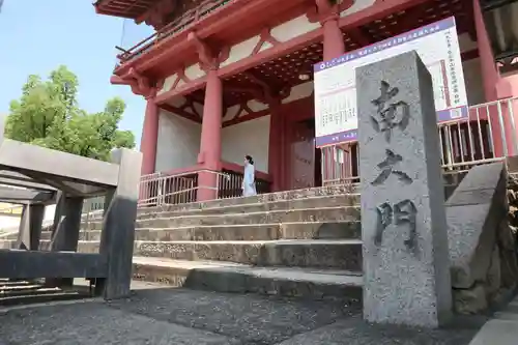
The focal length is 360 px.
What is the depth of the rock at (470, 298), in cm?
190.7
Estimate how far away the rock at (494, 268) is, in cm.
223.6
